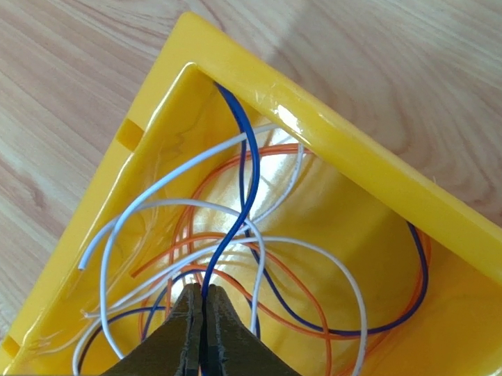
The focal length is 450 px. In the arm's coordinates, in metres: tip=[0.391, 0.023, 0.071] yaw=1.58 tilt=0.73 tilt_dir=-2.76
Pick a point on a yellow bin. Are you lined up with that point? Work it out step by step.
Yellow bin: pixel (392, 186)
Going straight down, the gripper lands at: (245, 260)
Error right in the image ≈ 0.053 m
Error up in the image ≈ 0.041 m
Image right, in the arm's axes = (cos(yaw), sin(yaw)) = (cos(1.58), sin(1.58)) = (-0.009, 1.000)
Image up, in the arm's axes = (-sin(yaw), cos(yaw)) = (-1.000, -0.009)
Move = error right · image right + error up · image up = 0.053 · (-0.009, 1.000) + 0.041 · (-1.000, -0.009) = (-0.041, 0.053) m
Target = tip + move = (0.391, 0.023) + (-0.041, 0.053) = (0.350, 0.076) m
Length of the move = √((-0.041)² + 0.053²) = 0.067 m
Lined up (within 0.02 m)? 0.067 ≥ 0.02, so no
